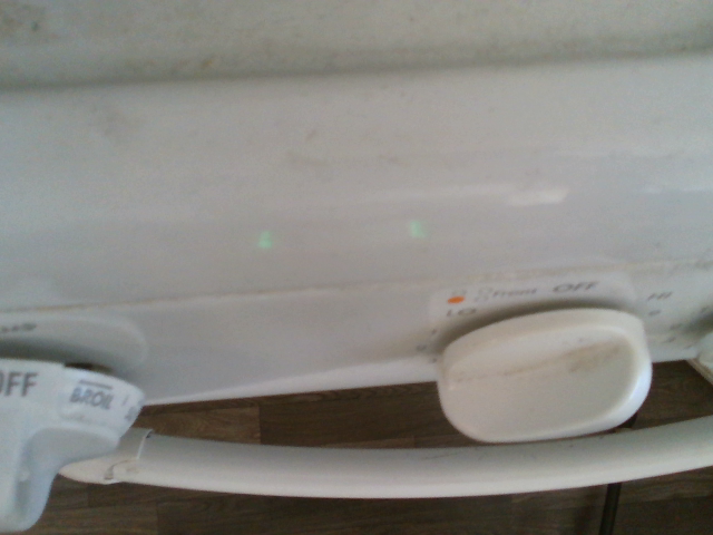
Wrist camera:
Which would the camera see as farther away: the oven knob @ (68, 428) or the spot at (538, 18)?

That would be the oven knob @ (68, 428).

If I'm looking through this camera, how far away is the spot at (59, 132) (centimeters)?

10.4 centimeters.

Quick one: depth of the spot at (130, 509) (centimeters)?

97.7 centimeters.

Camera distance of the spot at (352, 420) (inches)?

39.7 inches, roughly.

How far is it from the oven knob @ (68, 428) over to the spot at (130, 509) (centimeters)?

approx 93.1 centimeters

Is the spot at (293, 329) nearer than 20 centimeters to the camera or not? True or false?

true

